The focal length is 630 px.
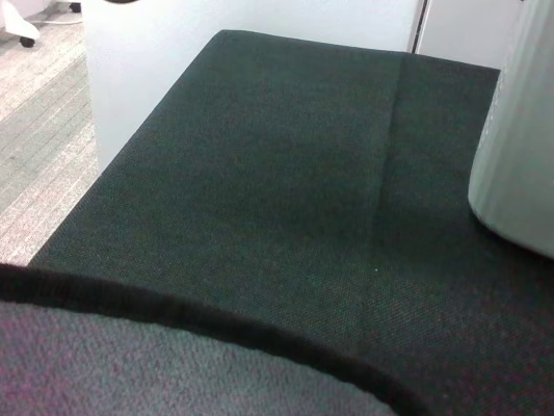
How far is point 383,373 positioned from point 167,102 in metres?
0.285

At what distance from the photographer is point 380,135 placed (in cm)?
48.9

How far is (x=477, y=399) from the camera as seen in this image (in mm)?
300

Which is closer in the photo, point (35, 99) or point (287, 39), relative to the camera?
point (287, 39)

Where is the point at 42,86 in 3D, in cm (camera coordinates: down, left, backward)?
(-38.2, 73.9, -198.6)

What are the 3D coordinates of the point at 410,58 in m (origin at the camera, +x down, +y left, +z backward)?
(-0.146, -0.130, -0.615)

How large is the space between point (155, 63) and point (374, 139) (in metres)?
0.328

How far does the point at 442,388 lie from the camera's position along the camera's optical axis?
0.302 meters

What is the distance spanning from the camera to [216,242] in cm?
36.5

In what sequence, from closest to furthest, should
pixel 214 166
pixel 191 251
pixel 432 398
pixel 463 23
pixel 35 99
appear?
pixel 432 398, pixel 191 251, pixel 214 166, pixel 463 23, pixel 35 99

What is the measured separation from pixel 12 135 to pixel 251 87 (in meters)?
1.415

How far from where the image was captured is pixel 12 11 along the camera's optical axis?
225.3 centimetres

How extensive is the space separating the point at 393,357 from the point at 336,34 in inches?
15.84

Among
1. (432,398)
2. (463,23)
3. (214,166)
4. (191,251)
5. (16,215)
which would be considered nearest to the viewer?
(432,398)

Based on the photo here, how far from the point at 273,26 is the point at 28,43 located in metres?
1.850

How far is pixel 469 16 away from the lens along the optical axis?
59.5 centimetres

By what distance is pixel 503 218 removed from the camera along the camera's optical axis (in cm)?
38.1

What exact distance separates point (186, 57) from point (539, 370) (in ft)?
1.640

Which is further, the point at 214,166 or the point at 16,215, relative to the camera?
the point at 16,215

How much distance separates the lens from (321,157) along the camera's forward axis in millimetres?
454

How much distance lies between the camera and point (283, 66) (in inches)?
22.40

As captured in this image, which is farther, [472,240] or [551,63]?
[472,240]

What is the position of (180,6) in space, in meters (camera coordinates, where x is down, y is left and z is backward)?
(-0.213, 0.102, -0.665)
